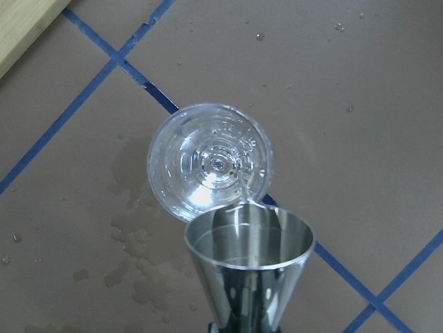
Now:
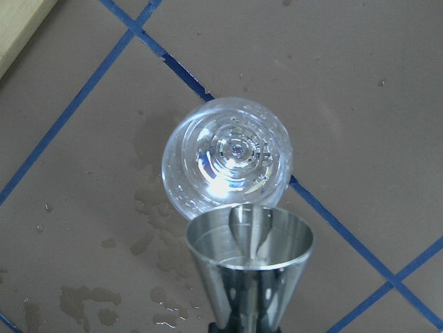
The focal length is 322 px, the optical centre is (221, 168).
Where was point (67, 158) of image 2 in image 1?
[41, 184]
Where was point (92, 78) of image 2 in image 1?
[72, 104]
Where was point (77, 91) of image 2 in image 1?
[57, 117]
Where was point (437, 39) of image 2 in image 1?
[395, 71]
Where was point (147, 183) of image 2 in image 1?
[124, 209]
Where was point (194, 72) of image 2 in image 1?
[174, 99]
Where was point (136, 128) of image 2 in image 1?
[115, 153]
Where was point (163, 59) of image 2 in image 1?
[145, 87]
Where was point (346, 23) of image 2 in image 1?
[314, 56]
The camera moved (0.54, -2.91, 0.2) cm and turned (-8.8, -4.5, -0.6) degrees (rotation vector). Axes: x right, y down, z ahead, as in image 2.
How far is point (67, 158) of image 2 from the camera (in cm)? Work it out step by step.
In image 1: (41, 184)
Lens distortion: small
With the camera's turn undone = (41, 184) rotated by (8.8, 4.5, 0.6) degrees = (72, 133)
Shift in y = 133 - 158 = -25 px
Pixels from centre = 133 - 168 = -35 px
Depth = (focal length * move down - pixels from centre * move ahead) / shift = (322 * (-2.91) - (-35) * 0.2) / (-25) = (-937.02 - (-7)) / (-25) = -930.02 / (-25) = 37.2 cm
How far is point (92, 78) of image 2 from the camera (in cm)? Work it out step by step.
In image 1: (72, 104)
Lens distortion: small
With the camera's turn undone = (72, 104) rotated by (8.8, 4.5, 0.6) degrees = (97, 52)
Shift in y = 52 - 78 = -26 px
Pixels from centre = 52 - 168 = -116 px
Depth = (focal length * move down - pixels from centre * move ahead) / shift = (322 * (-2.91) - (-116) * 0.2) / (-26) = (-937.02 - (-23.2)) / (-26) = -913.82 / (-26) = 35.1 cm
